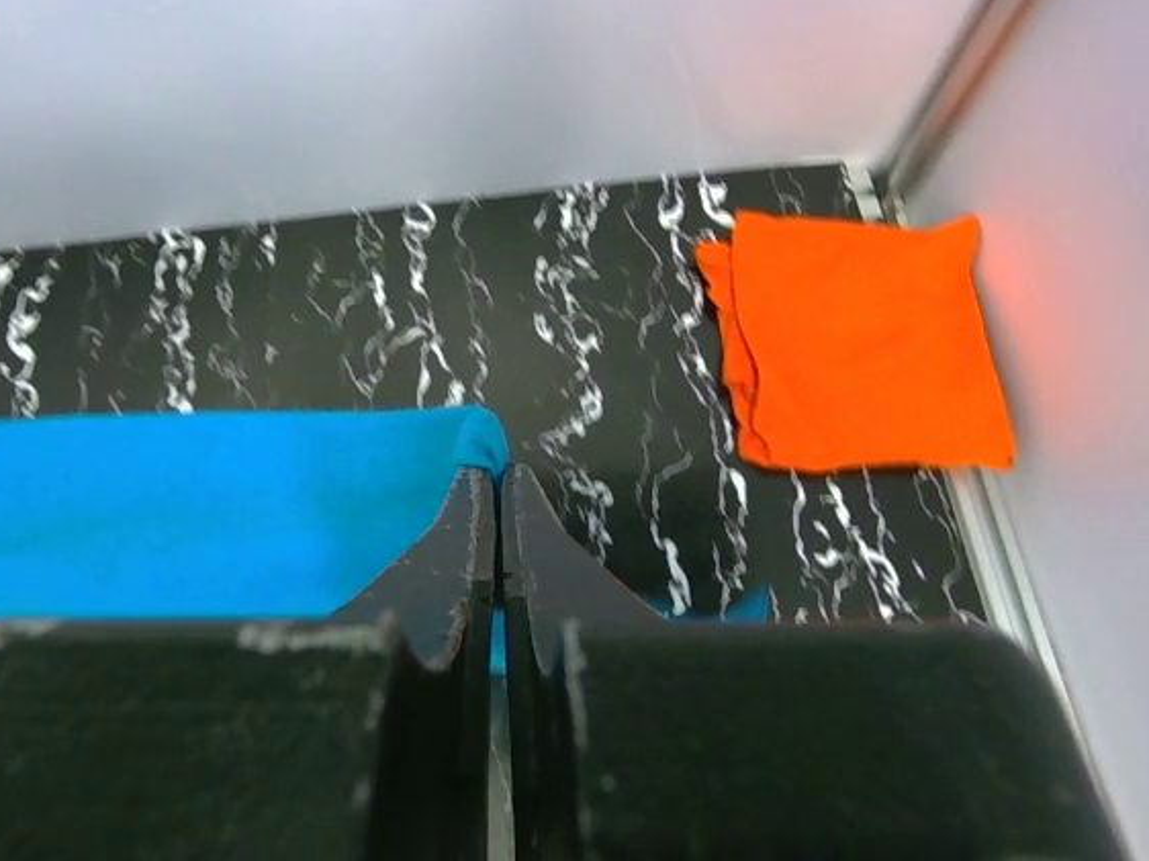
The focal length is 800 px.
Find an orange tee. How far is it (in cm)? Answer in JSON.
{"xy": [859, 340], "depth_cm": 60.0}
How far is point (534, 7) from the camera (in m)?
0.526
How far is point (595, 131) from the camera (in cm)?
64.6
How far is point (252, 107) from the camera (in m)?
0.586
